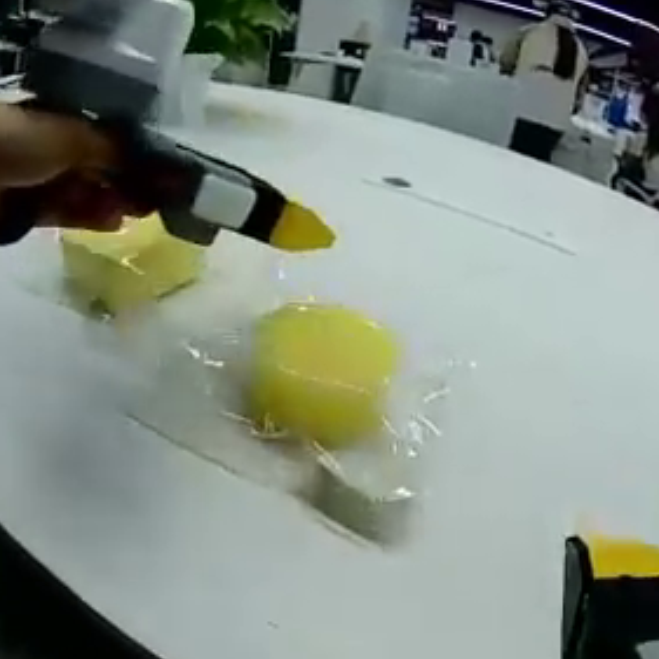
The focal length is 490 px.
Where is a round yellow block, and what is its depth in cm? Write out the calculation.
Position in the image: (320, 367)
Edges: (251, 358), (388, 392)
Apparent size = sqrt((388 - 251)^2 + (392 - 358)^2) = 141 px
True size ≈ 7.2 cm
Distance = focal length * true size / apparent size = 490 * 7.2 / 141 = 25.0 cm
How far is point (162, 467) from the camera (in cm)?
22.3
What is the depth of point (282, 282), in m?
0.373
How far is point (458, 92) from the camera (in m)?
1.115
